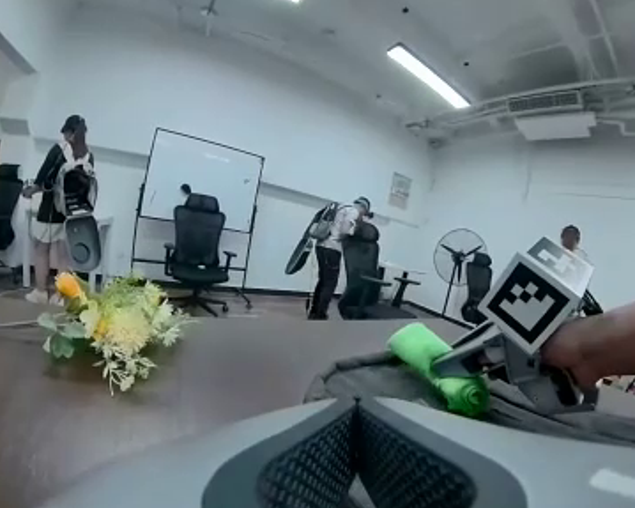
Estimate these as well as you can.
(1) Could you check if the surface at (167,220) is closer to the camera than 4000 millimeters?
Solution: Yes
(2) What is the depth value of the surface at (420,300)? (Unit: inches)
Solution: Approximately 168.9 inches
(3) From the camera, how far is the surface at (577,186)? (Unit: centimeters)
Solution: Approximately 233.8 centimeters
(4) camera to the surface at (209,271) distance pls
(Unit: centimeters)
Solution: Approximately 248.1 centimeters
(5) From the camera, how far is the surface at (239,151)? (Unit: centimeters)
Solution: Approximately 283.9 centimeters
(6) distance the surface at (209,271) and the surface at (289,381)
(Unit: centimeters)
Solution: Approximately 234.5 centimeters
